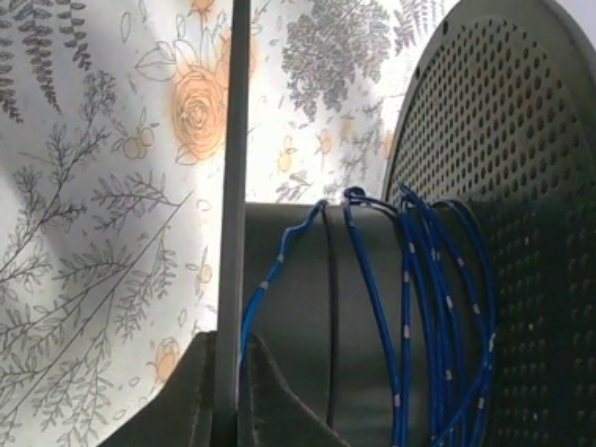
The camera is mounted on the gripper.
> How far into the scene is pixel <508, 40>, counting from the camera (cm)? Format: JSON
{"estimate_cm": 16.1}
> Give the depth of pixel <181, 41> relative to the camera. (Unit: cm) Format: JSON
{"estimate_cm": 30.8}
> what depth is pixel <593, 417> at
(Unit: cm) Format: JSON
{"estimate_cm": 11.6}
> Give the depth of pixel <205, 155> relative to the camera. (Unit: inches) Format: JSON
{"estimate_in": 12.8}
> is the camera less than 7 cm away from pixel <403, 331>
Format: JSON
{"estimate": false}
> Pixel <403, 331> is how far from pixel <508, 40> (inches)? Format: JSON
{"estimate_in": 2.8}
